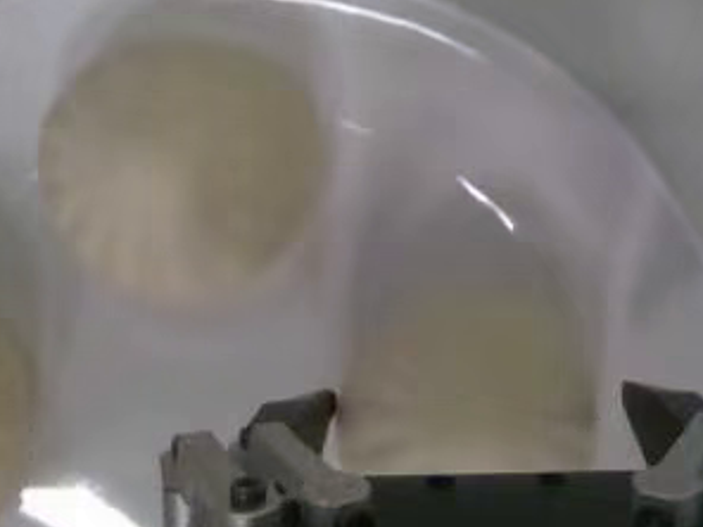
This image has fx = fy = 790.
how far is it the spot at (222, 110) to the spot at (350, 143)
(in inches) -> Roughly 1.6 in.
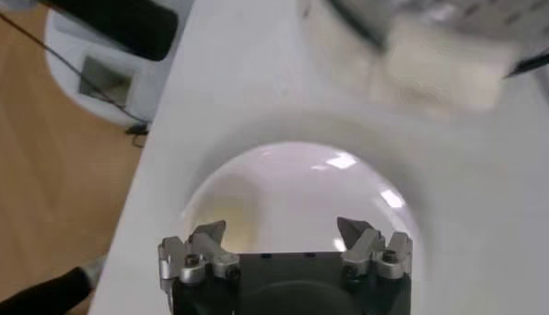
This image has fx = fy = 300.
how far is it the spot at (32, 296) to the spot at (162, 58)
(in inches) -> Roughly 30.2 in.
